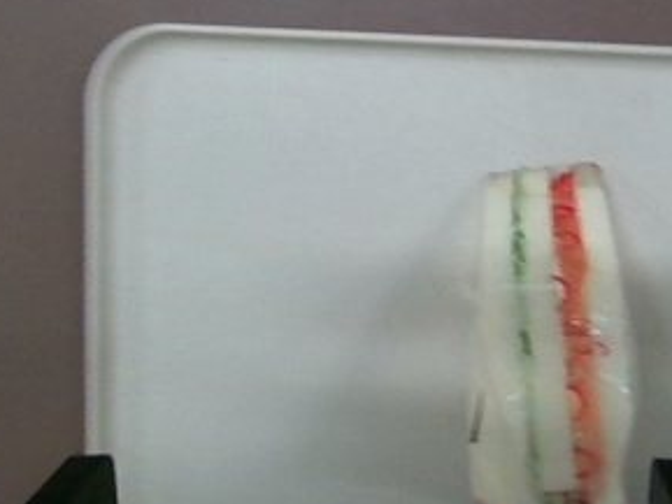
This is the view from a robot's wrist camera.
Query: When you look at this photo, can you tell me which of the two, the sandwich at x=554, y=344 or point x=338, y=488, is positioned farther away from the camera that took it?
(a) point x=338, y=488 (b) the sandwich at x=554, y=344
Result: (a)
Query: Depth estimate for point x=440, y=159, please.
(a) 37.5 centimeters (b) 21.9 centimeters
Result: (a)
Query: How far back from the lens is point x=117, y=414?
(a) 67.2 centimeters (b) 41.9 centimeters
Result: (b)
